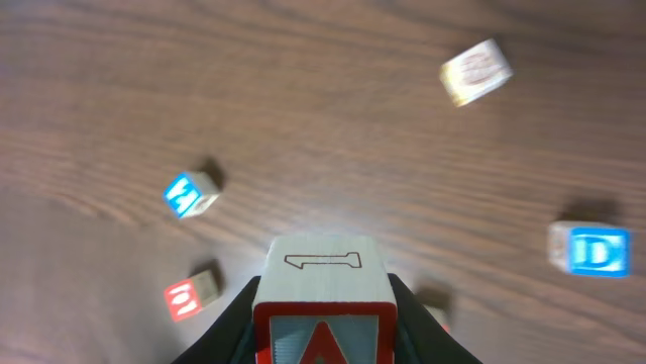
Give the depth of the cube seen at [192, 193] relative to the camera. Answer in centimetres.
28.7cm or so.
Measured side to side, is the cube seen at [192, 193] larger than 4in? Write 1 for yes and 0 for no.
0
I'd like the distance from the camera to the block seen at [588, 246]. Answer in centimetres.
The camera is 20.3cm from the block seen at [588, 246].
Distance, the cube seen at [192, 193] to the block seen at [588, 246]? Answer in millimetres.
About 294mm apart.
